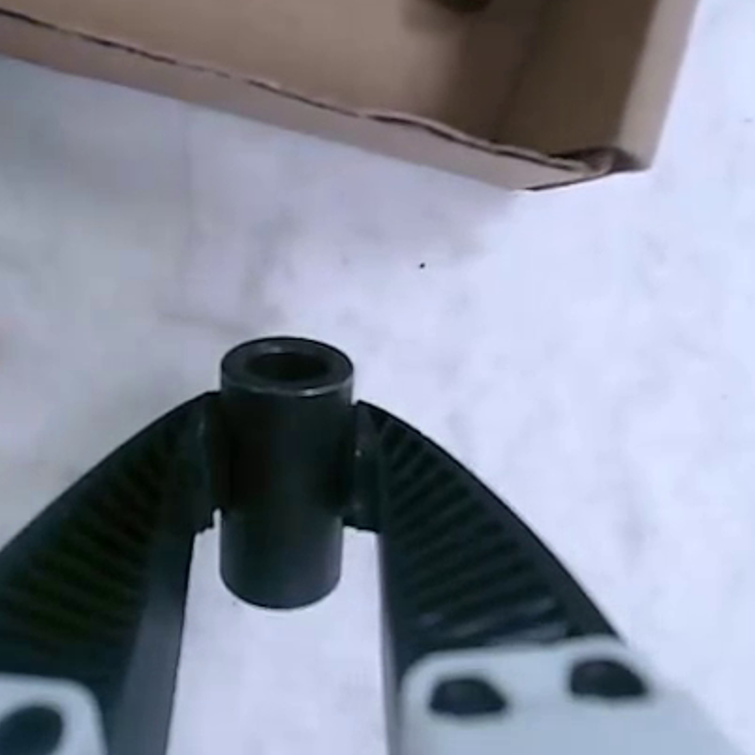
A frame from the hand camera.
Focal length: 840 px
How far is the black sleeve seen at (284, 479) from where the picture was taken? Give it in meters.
The depth is 0.123m.
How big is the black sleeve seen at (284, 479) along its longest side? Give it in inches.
It measures roughly 1.6in.
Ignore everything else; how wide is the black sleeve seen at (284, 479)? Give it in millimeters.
I'd estimate 21mm.
